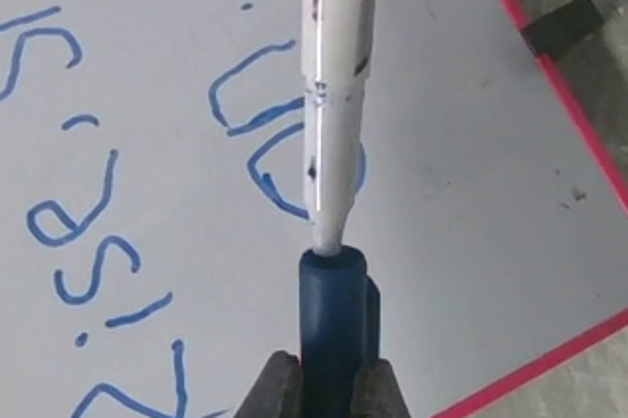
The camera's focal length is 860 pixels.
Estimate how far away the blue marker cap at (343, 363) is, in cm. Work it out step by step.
Physical size ≈ 1.0 cm
Opposite edges: (304, 363), (369, 363)
Size in pixels = 369 - 304 = 65 px
Depth = focal length · physical size / size in pixels = 860 · 1.0 / 65 = 13.2 cm
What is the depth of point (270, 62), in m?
0.328
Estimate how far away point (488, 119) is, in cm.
33.5
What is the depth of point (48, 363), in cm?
29.1
